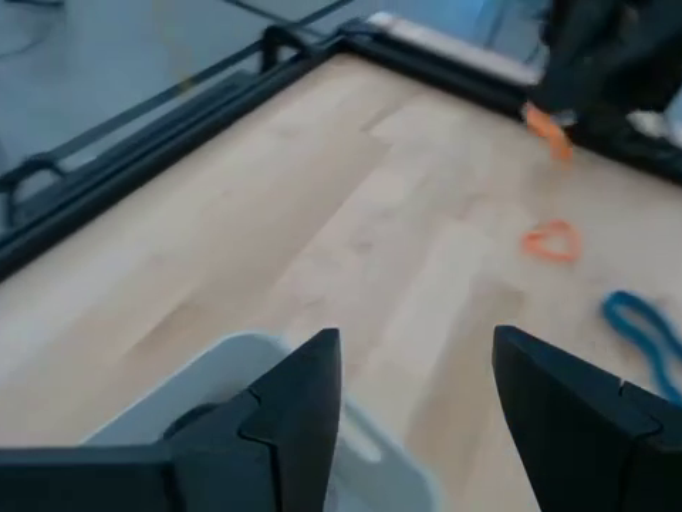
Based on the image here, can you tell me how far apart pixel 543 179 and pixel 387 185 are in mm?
188

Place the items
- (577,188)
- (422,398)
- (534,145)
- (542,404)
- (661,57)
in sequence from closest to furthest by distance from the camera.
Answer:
(542,404)
(661,57)
(422,398)
(577,188)
(534,145)

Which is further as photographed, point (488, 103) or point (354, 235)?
point (488, 103)

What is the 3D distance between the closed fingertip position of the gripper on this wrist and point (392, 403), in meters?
0.216

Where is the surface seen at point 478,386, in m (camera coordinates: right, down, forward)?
(0.099, 0.094, 0.325)

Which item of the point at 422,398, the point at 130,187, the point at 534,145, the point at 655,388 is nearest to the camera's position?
the point at 422,398

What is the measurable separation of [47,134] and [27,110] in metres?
0.187

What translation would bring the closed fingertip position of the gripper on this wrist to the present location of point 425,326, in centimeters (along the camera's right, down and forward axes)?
(4.9, 3.5, 24.6)

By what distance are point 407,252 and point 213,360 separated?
21.4cm

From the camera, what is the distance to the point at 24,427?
0.904ft

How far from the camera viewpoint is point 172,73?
2.153 m

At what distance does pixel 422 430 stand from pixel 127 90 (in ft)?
7.009

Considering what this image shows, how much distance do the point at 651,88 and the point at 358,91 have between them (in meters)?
0.396

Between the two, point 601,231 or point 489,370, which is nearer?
point 489,370

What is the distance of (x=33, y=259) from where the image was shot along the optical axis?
0.353m

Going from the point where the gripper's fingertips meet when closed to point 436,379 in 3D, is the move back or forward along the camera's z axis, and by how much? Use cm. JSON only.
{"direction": "forward", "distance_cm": 21.6}

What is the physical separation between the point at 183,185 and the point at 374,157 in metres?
0.194

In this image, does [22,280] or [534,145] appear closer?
[22,280]

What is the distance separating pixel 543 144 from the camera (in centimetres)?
55.5

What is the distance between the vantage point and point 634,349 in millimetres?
362

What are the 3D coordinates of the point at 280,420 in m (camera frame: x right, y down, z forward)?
(-0.008, 0.023, 0.064)

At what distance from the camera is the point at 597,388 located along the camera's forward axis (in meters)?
0.069

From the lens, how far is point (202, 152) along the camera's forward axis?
462 mm

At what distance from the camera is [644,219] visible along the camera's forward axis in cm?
47.9

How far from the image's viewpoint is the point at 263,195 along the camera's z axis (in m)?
0.432

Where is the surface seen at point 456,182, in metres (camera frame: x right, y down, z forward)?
(0.123, -0.078, 0.482)

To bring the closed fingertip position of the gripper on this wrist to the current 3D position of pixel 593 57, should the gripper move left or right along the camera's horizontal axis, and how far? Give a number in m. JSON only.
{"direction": "right", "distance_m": 0.101}
